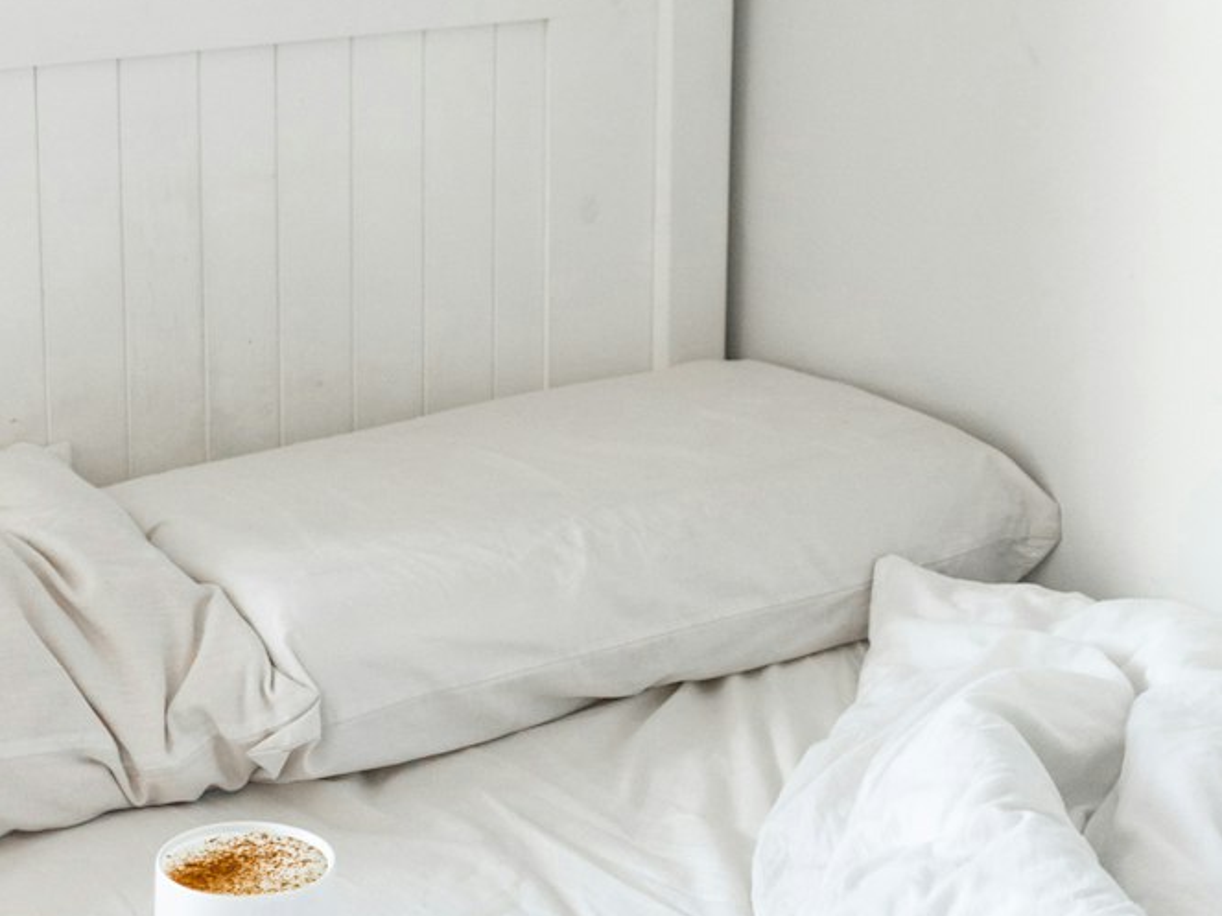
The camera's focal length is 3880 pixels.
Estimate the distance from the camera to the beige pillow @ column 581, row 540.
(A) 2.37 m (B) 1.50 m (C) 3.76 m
A

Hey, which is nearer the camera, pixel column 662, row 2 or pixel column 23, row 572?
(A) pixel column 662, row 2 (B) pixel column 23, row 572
B

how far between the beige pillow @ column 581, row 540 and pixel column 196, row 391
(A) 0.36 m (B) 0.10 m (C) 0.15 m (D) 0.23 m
A

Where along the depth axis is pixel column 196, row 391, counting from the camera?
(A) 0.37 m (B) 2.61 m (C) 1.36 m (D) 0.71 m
B

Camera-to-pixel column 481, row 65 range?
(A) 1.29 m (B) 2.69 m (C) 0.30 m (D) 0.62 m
B

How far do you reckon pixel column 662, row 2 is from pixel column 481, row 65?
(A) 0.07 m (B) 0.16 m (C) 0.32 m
B

